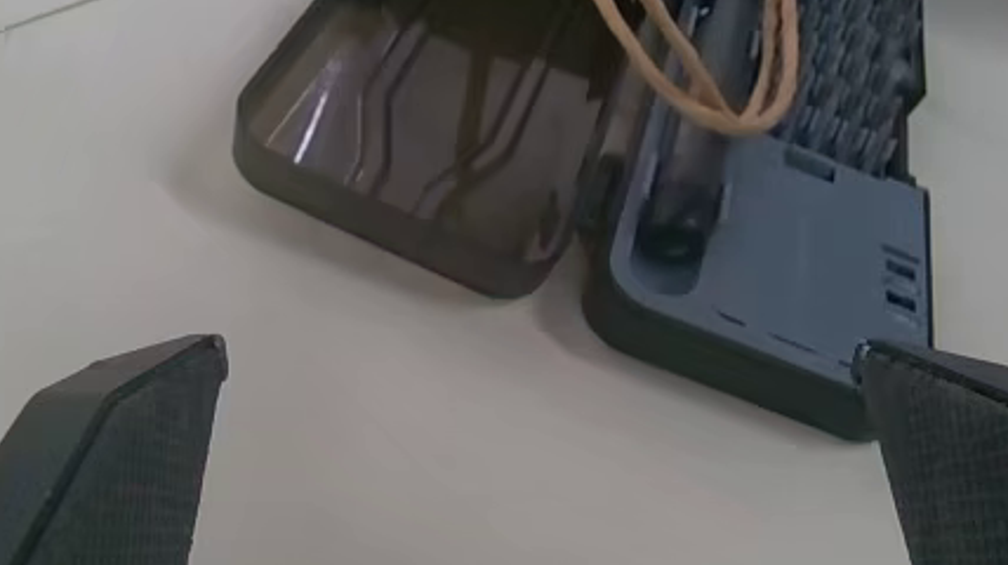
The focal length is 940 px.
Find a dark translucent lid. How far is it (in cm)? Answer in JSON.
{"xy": [413, 104], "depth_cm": 23.0}
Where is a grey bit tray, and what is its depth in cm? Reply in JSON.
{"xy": [785, 248], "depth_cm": 21.8}
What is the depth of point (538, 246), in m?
0.21
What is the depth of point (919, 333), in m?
0.21
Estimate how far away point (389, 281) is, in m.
0.21
